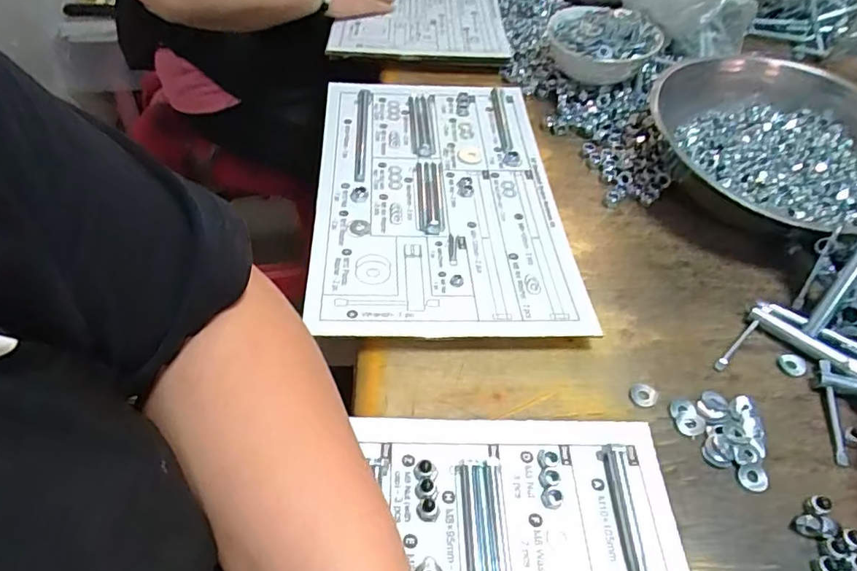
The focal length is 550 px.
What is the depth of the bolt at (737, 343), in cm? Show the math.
Edge pixels: (758, 322), (715, 370)
Real size ≈ 5.3 cm
Size in pixels = √((758 - 715)² + (370 - 322)²) = 64 px
Distance from the camera = focal length · real size / size in pixels = 550 · 5.3 / 64 = 45.5 cm
